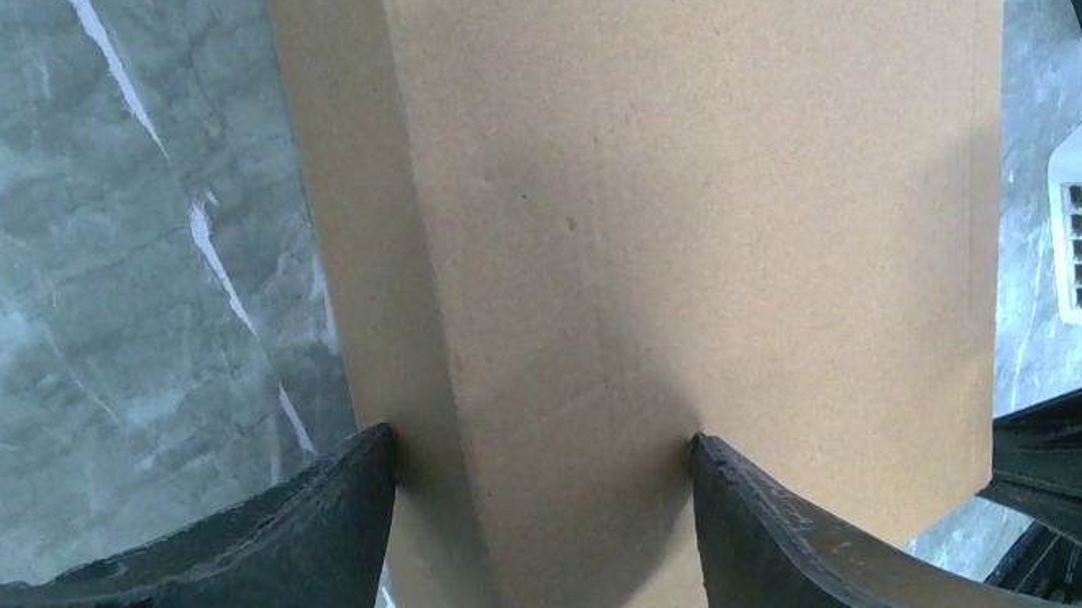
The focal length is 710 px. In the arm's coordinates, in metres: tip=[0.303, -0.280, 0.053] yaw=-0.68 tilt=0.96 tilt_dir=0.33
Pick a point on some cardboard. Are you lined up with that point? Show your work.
Cardboard: at (651, 163)
Going straight down, the gripper lands at: (546, 446)
Gap right in the picture ≈ 0.009 m
Gap up in the picture ≈ 0.056 m
Picture right, in the arm's axes = (cos(yaw), sin(yaw)) = (cos(-0.68), sin(-0.68)) = (0.778, -0.629)
Picture up, in the arm's axes = (-sin(yaw), cos(yaw)) = (0.629, 0.778)
Move = gap right × picture right + gap up × picture up = 0.009 × (0.778, -0.629) + 0.056 × (0.629, 0.778) = (0.042, 0.038) m
Target = tip + move = (0.303, -0.280) + (0.042, 0.038) = (0.345, -0.242) m
Distance to move = √(0.042² + 0.038²) = 0.057 m
Lined up (within 0.02 m)? 0.057 ≥ 0.02, so no
